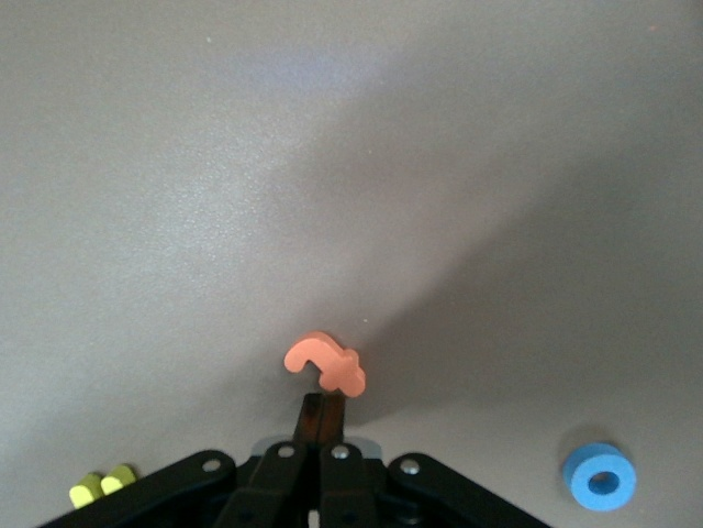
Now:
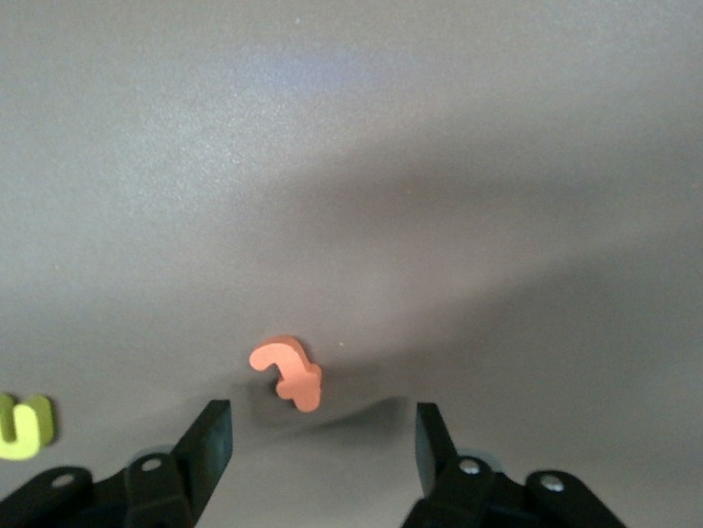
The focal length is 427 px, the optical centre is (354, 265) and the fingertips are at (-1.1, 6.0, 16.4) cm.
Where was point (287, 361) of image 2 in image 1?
[319, 353]
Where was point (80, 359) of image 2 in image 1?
[143, 419]
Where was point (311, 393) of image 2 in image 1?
[353, 377]
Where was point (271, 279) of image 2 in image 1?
[289, 275]
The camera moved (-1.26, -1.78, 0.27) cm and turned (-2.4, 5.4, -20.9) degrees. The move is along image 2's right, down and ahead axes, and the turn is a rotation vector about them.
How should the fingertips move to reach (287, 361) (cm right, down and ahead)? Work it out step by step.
In image 1: (319, 353)
Lens distortion: small
With the camera's turn undone = (319, 353) rotated by (2.4, -5.4, 20.9) degrees = (253, 310)
Disparity in y = 310 - 361 = -51 px
Pixels from centre = 310 - 265 = 45 px
Depth = (focal length · move down - pixels from centre · move ahead) / disparity = (427 · (-1.78) - 45 · 0.27) / (-51) = (-760.06 - 12.15) / (-51) = -772.21 / (-51) = 15.1 cm
Right of the camera = (x - centre x) · depth / focal length = (287 - 354) · 15.1 / 427 = -2.4 cm
Down from the camera = (y - centre y) · depth / focal length = (361 - 265) · 15.1 / 427 = 3.4 cm
Offset = (right, down, depth) - fingertips = (-2.4, 3.4, 15.1) - (-1.1, 6.0, 16.4) = (-1.3, -2.6, -1.3) cm
Would closing now pinch that exact spot? no
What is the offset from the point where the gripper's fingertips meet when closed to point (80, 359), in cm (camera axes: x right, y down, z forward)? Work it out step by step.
In image 1: (143, 419)
Lens distortion: small
With the camera's turn undone = (143, 419) rotated by (2.4, -5.4, 20.9) degrees = (53, 311)
Disparity in y = 311 - 359 = -48 px
Pixels from centre = 311 - 265 = 46 px
Depth = (focal length · move down - pixels from centre · move ahead) / disparity = (427 · (-1.78) - 46 · 0.27) / (-48) = (-760.06 - 12.42) / (-48) = -772.48 / (-48) = 16.1 cm
Right of the camera ≈ -10.5 cm
Down from the camera ≈ 3.6 cm
Offset = (right, down, depth) - fingertips = (-10.5, 3.6, 16.1) - (-1.1, 6.0, 16.4) = (-9.4, -2.4, -0.3) cm
Would closing now pinch that exact spot? no
